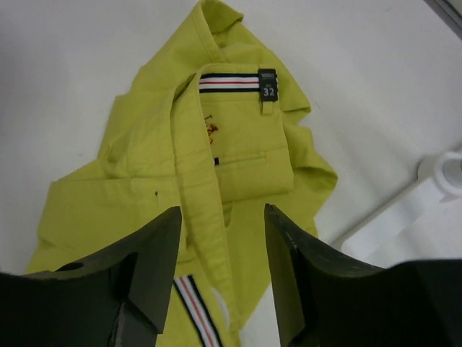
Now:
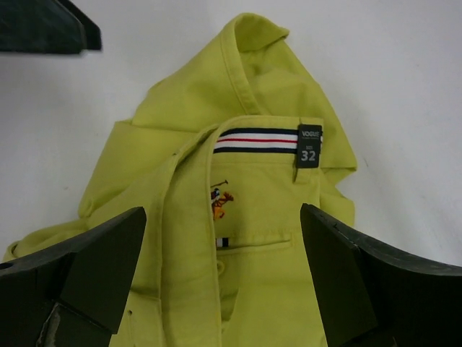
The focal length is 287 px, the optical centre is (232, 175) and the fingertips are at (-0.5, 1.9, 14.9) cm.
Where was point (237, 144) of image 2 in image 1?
[214, 86]
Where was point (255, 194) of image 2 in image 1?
[234, 125]
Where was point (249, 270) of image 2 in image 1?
[238, 182]
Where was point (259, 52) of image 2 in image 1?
[222, 34]
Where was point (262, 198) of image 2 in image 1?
[239, 128]
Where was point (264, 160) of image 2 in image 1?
[237, 98]
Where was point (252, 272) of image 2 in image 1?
[241, 182]
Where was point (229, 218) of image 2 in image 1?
[217, 143]
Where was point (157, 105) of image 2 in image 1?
[148, 74]
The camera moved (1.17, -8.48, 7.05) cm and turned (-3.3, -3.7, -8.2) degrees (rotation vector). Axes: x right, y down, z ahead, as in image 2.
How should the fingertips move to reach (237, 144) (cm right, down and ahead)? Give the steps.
Same point in image 1: (214, 86)
Lens distortion: small
Corrected for the turn = (214, 86) rotated by (3.3, 3.7, 8.2) degrees = (247, 67)
Disparity in y = 67 - 144 = -77 px
Pixels from centre = 67 - 175 = -108 px
Depth = (focal length * move down - pixels from centre * move ahead) / disparity = (287 * (-8.48) - (-108) * 7.05) / (-77) = (-2433.76 - (-761.4)) / (-77) = -1672.36 / (-77) = 21.7 cm
Right of the camera = (x - centre x) * depth / focal length = (237 - 232) * 21.7 / 287 = 0.4 cm
Down from the camera = (y - centre y) * depth / focal length = (144 - 175) * 21.7 / 287 = -2.3 cm
Offset = (right, down, depth) - fingertips = (0.4, -2.3, 21.7) - (-0.5, 1.9, 14.9) = (0.9, -4.2, 6.8) cm
Between the fingers? no
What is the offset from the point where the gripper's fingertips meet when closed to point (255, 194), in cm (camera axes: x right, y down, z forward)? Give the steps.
Same point in image 1: (234, 125)
Lens distortion: small
Corrected for the turn = (234, 125) rotated by (3.3, 3.7, 8.2) degrees = (261, 110)
Disparity in y = 110 - 194 = -84 px
Pixels from centre = 110 - 175 = -65 px
Depth = (focal length * move down - pixels from centre * move ahead) / disparity = (287 * (-8.48) - (-65) * 7.05) / (-84) = (-2433.76 - (-458.25)) / (-84) = -1975.51 / (-84) = 23.5 cm
Right of the camera = (x - centre x) * depth / focal length = (255 - 232) * 23.5 / 287 = 1.9 cm
Down from the camera = (y - centre y) * depth / focal length = (194 - 175) * 23.5 / 287 = 1.6 cm
Offset = (right, down, depth) - fingertips = (1.9, 1.6, 23.5) - (-0.5, 1.9, 14.9) = (2.4, -0.3, 8.6) cm
Between the fingers? no
